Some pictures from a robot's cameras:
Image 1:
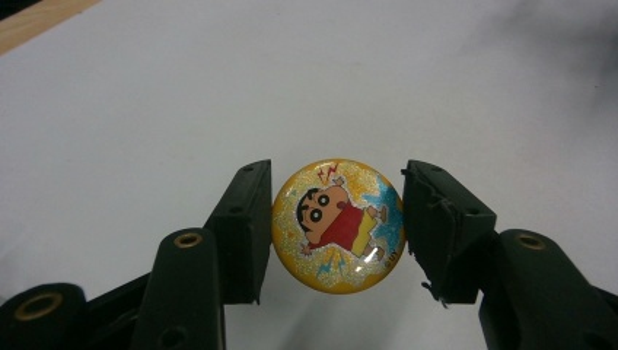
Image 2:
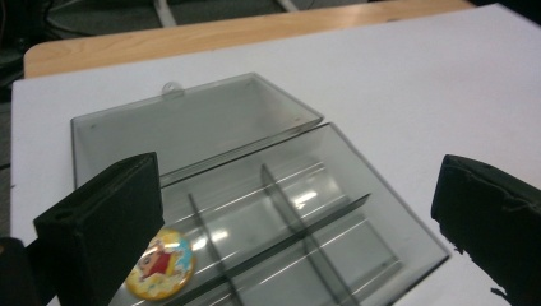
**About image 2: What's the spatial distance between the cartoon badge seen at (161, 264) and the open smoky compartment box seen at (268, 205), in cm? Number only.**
8.7

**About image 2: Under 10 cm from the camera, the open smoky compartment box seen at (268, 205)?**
Nope

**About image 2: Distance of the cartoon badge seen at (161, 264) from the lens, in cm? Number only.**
17.7

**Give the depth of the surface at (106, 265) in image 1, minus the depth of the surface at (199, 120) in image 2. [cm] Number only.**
-10.4

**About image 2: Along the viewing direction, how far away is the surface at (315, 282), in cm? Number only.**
19.1

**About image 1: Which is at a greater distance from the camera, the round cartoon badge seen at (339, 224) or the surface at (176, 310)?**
round cartoon badge seen at (339, 224)

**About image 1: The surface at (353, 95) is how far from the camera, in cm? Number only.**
22.3

